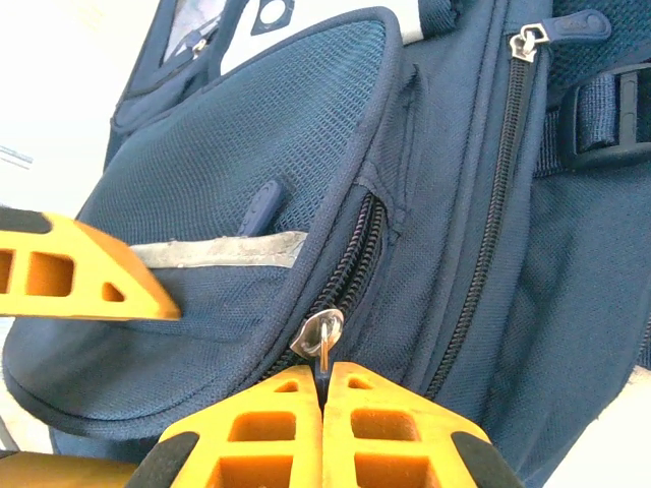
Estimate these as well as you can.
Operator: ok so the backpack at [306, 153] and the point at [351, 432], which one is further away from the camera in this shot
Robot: the backpack at [306, 153]
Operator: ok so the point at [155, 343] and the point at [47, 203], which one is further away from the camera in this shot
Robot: the point at [47, 203]
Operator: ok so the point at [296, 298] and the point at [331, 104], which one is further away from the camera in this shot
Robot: the point at [331, 104]
